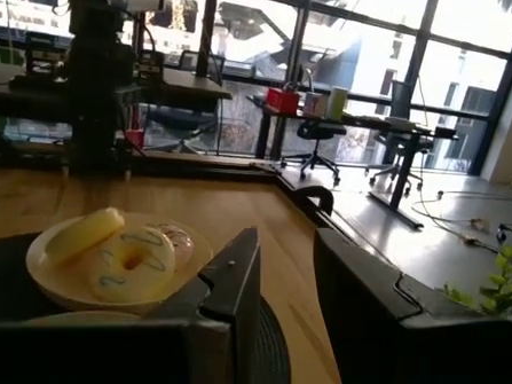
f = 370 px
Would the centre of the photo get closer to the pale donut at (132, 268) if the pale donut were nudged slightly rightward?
yes

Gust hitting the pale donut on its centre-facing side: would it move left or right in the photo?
left

